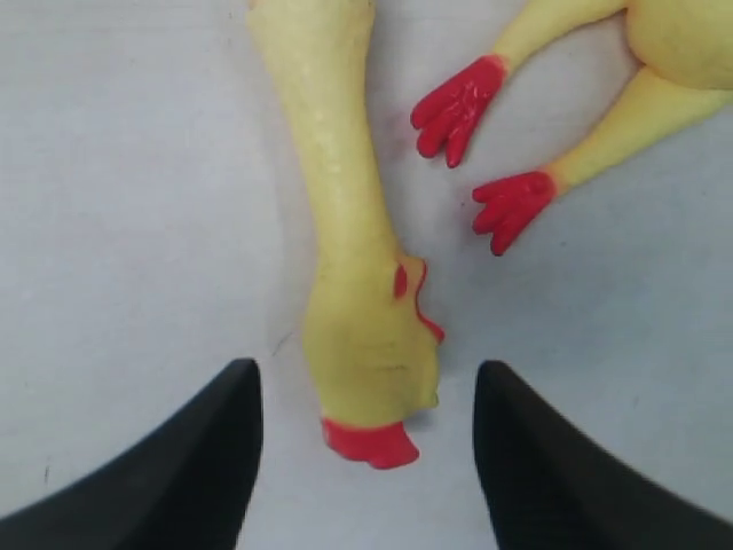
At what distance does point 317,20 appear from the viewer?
6.21 inches

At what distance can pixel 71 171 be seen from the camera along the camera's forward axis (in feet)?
0.563

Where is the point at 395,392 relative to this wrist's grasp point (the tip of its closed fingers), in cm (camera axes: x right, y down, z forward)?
(0.8, 1.6, 6.8)

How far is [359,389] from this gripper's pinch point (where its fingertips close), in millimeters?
64

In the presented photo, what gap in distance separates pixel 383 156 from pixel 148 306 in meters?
0.097

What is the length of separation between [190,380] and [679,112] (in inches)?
8.33

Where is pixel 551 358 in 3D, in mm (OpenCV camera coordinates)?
(82, 48, 249)

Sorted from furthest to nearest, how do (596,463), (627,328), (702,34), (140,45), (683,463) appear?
1. (683,463)
2. (627,328)
3. (702,34)
4. (140,45)
5. (596,463)

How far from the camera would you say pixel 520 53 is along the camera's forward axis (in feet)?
0.692

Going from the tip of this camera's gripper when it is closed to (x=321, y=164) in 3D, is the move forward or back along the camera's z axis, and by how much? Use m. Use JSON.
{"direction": "forward", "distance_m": 0.054}

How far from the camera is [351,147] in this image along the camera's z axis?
0.173 metres

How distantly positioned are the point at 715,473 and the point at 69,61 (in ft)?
1.138

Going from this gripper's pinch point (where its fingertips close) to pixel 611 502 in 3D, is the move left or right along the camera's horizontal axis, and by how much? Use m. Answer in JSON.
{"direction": "right", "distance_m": 0.028}

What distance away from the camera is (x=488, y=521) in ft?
0.804

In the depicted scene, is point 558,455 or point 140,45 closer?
point 558,455

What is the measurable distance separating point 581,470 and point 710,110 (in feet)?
0.678

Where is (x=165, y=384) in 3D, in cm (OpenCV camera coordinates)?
(-6.6, 4.5, 18.8)

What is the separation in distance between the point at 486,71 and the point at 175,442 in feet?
0.562

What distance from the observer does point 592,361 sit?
0.846 ft

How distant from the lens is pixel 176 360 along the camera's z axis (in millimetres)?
189

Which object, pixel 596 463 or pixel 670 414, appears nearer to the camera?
pixel 596 463

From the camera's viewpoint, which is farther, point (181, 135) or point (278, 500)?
point (278, 500)

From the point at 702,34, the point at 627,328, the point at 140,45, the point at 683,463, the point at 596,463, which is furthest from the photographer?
the point at 683,463

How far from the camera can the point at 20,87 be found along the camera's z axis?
0.165 metres

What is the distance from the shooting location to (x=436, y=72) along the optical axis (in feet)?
0.700

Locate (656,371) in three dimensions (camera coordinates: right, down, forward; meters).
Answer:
(0.140, 0.059, 0.274)

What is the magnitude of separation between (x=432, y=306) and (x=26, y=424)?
0.143 m
